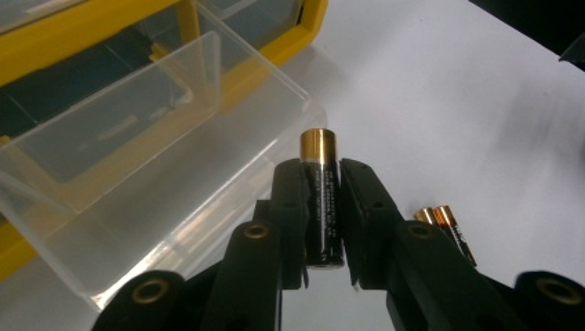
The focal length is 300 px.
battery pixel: (320,200)
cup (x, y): No cup visible.
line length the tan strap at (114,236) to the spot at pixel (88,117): Not in frame.
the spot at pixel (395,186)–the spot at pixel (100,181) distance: 0.221 meters.
